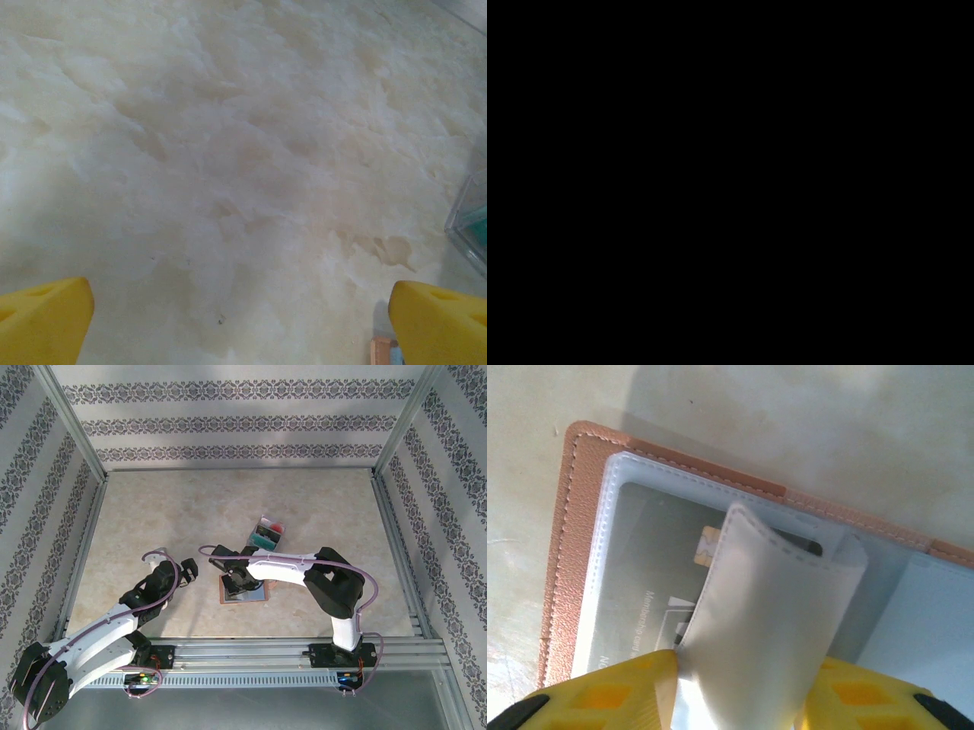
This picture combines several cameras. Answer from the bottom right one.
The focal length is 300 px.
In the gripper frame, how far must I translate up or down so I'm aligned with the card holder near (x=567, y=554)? Up: 31 millimeters.
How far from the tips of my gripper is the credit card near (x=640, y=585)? Approx. 37 millimeters.
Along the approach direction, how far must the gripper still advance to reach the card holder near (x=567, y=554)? Approx. 15 millimeters.
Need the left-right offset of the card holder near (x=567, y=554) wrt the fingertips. Left: 52 millimeters.
